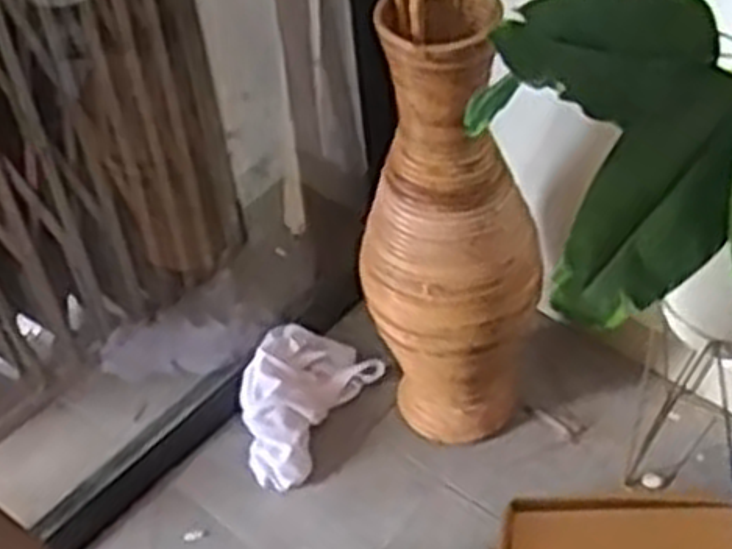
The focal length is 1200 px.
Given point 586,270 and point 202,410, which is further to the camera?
point 202,410

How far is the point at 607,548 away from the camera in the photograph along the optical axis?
130.7cm

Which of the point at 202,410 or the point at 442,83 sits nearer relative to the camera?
the point at 442,83

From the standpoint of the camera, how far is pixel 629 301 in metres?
0.983

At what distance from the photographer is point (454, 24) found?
1.382m

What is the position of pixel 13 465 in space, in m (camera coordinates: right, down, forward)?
(-0.521, 0.282, 1.803)

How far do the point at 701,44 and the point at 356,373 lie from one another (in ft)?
2.936

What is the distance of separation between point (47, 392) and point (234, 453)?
1.185 feet

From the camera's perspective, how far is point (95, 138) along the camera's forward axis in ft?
5.635

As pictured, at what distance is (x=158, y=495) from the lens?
1728mm

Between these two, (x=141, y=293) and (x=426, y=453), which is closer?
(x=426, y=453)

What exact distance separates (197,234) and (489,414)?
0.572m

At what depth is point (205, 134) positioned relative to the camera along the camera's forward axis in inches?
71.37

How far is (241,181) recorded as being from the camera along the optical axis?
1.967m

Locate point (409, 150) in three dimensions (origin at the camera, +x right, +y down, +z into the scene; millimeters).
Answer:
(52, -148, 1428)

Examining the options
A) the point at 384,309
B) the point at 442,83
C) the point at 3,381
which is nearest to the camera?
the point at 442,83

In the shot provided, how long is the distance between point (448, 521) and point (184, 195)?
647 millimetres

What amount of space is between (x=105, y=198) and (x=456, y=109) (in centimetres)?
66.5

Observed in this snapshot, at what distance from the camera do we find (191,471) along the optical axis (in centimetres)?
174.2

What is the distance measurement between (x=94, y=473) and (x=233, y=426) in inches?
8.30

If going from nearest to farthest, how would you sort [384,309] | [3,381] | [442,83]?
[442,83], [384,309], [3,381]

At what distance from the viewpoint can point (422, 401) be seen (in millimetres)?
1739

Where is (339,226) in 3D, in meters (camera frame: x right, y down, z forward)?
(-0.044, -0.080, 2.013)
